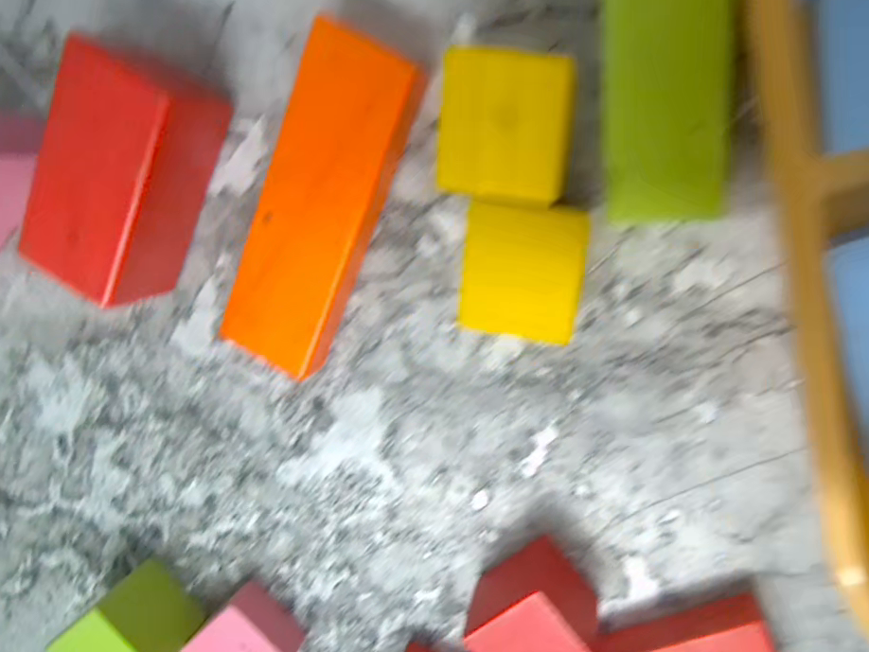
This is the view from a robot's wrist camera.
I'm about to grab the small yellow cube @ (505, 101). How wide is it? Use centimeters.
3.1 cm
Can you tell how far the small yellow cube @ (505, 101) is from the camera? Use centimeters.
14.9 cm
